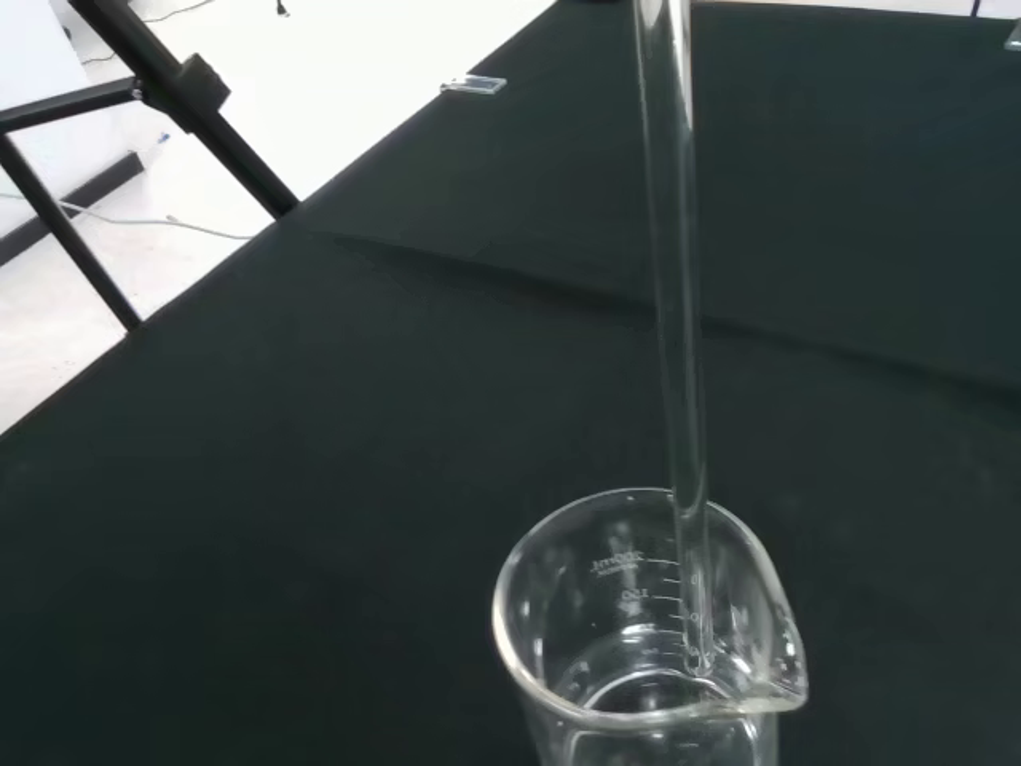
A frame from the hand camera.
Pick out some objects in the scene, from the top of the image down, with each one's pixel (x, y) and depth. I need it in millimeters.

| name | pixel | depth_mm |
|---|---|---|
| black tripod | [190, 91] | 568 |
| clear glass beaker | [589, 613] | 276 |

